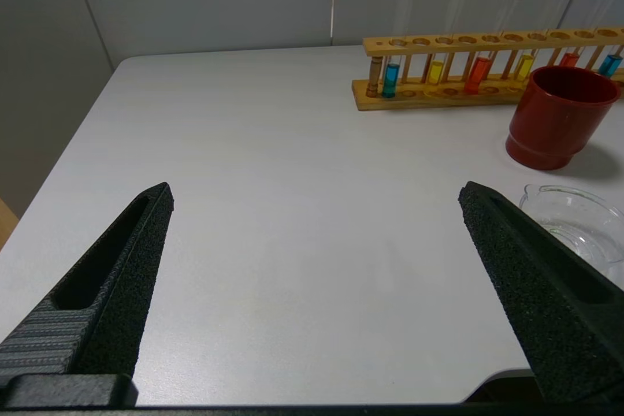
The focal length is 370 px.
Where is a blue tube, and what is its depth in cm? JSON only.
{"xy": [392, 70], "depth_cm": 49.2}
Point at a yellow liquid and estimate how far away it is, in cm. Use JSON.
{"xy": [435, 68], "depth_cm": 51.9}
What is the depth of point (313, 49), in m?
0.64
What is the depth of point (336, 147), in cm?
45.5
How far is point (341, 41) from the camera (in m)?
0.67
